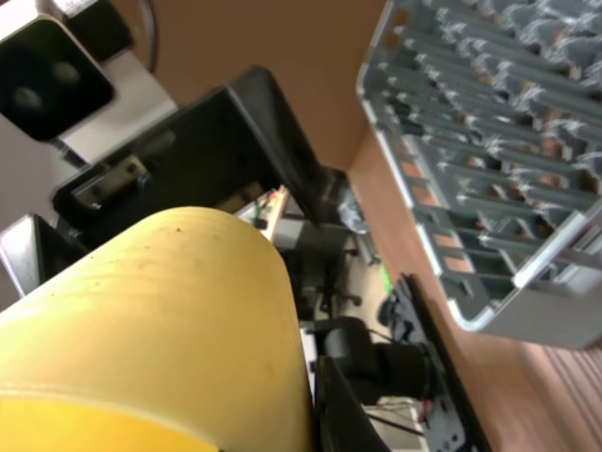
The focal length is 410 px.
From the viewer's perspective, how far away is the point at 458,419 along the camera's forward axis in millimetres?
422

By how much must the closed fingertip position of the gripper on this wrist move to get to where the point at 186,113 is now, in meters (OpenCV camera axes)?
(-0.053, -0.086, 0.091)

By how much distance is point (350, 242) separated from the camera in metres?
2.86

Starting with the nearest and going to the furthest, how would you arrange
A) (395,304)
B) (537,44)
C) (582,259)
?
(582,259) → (537,44) → (395,304)

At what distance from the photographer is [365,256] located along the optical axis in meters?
2.61

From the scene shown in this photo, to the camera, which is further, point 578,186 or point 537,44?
point 537,44

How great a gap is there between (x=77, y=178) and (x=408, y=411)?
44.5 cm

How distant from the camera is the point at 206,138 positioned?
19.7 centimetres

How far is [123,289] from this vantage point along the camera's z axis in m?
0.07

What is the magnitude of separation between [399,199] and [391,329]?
0.22m

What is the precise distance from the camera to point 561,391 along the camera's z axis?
0.34m

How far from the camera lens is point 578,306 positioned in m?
0.29

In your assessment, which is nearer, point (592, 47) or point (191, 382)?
point (191, 382)

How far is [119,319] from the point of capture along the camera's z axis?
0.06 meters

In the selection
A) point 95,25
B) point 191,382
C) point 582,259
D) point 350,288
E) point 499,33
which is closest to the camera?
point 191,382

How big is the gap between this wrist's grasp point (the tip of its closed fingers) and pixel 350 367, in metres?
0.34

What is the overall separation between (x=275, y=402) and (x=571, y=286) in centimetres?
29.1

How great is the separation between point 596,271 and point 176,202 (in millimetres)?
272

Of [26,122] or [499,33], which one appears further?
[499,33]

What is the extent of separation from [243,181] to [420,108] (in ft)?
1.28

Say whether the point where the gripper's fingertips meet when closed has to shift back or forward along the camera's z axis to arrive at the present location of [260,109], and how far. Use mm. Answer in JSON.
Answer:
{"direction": "forward", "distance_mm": 71}

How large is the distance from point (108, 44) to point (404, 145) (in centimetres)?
43.4

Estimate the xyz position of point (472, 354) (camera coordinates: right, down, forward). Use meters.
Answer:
(0.193, 0.145, 0.454)

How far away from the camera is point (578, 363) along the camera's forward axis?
33.1 centimetres

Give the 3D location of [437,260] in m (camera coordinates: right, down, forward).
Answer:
(0.127, 0.032, 0.378)

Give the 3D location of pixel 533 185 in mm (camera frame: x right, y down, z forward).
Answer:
(169, -30, 291)

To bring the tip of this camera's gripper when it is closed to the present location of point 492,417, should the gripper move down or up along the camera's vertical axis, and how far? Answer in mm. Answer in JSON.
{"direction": "down", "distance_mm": 160}
